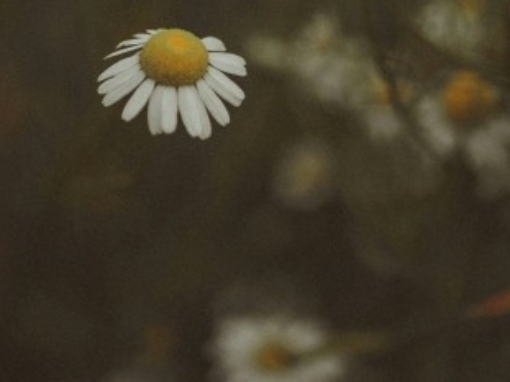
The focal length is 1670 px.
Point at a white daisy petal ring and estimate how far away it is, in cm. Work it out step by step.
Location: (174, 81)
Edge pixels: (102, 72), (241, 89)
Size in pixels = sqrt((241 - 102)**2 + (89 - 72)**2) = 140 px
True size ~ 2.0 cm
Distance = focal length * true size / size in pixels = 1670 * 2.0 / 140 = 23.9 cm
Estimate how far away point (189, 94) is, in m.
0.239
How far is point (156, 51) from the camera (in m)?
0.239
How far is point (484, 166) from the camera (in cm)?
31.8
